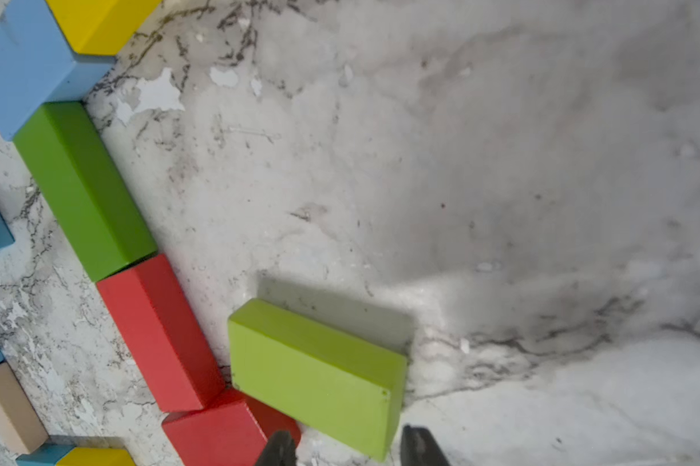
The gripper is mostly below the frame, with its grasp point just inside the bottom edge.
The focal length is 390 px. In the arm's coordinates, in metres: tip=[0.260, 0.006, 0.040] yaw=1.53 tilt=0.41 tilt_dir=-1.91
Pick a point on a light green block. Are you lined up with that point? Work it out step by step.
Light green block: pixel (327, 377)
Where the gripper would land: (366, 402)
Error right in the image: about -0.013 m
Error up in the image: about 0.003 m
Image right, in the arm's axes = (cos(yaw), sin(yaw)) = (cos(1.53), sin(1.53)) = (0.041, 0.999)
Image up, in the arm's axes = (-sin(yaw), cos(yaw)) = (-0.999, 0.041)
Move = error right * image right + error up * image up = -0.013 * (0.041, 0.999) + 0.003 * (-0.999, 0.041) = (-0.004, -0.013) m
New position = tip + move = (0.260, 0.006) + (-0.004, -0.013) = (0.256, -0.007) m
Distance to move = sqrt((-0.004)^2 + (-0.013)^2) = 0.014 m
Lined up (within 0.02 m)? 0.014 < 0.02, so yes
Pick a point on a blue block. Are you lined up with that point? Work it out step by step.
Blue block: pixel (25, 70)
Where the gripper would land: (366, 402)
Error right in the image: about -0.129 m
Error up in the image: about 0.085 m
Image right, in the arm's axes = (cos(yaw), sin(yaw)) = (cos(1.53), sin(1.53)) = (0.041, 0.999)
Image up, in the arm's axes = (-sin(yaw), cos(yaw)) = (-0.999, 0.041)
Move = error right * image right + error up * image up = -0.129 * (0.041, 0.999) + 0.085 * (-0.999, 0.041) = (-0.090, -0.125) m
New position = tip + move = (0.260, 0.006) + (-0.090, -0.125) = (0.170, -0.119) m
Distance to move = sqrt((-0.090)^2 + (-0.125)^2) = 0.154 m
Lined up (within 0.02 m)? 0.154 >= 0.02, so no
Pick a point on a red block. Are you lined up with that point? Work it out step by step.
Red block: pixel (143, 294)
Where the gripper would land: (366, 402)
Error right in the image: about -0.092 m
Error up in the image: about 0.010 m
Image right, in the arm's axes = (cos(yaw), sin(yaw)) = (cos(1.53), sin(1.53)) = (0.041, 0.999)
Image up, in the arm's axes = (-sin(yaw), cos(yaw)) = (-0.999, 0.041)
Move = error right * image right + error up * image up = -0.092 * (0.041, 0.999) + 0.010 * (-0.999, 0.041) = (-0.014, -0.091) m
New position = tip + move = (0.260, 0.006) + (-0.014, -0.091) = (0.246, -0.085) m
Distance to move = sqrt((-0.014)^2 + (-0.091)^2) = 0.092 m
Lined up (within 0.02 m)? 0.092 >= 0.02, so no
